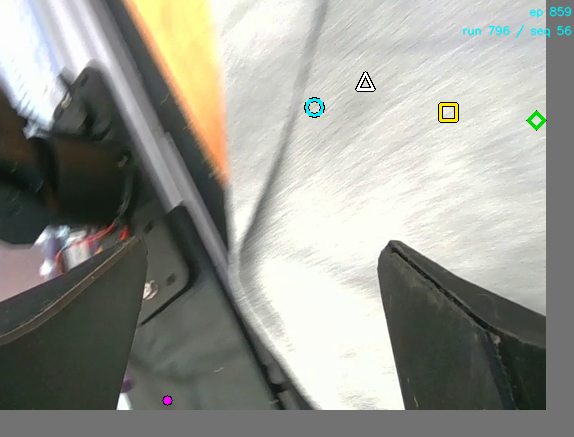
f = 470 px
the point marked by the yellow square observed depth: 22 cm
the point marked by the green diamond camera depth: 20 cm
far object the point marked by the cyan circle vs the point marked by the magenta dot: the point marked by the magenta dot
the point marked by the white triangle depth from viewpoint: 24 cm
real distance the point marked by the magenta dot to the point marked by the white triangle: 24 cm
